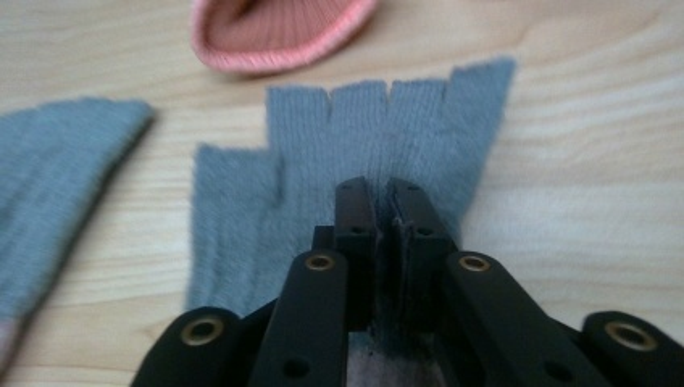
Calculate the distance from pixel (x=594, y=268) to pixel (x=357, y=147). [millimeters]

Around 79mm, point to point.

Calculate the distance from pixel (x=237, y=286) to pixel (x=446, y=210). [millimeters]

Around 62mm, point to point.

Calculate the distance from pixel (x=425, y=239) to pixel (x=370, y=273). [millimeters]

Around 14mm, point to point.

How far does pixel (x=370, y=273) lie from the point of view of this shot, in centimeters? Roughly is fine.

Roughly 7cm.

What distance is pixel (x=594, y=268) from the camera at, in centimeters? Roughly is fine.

The depth is 10cm.

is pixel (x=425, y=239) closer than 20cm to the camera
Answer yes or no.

Yes

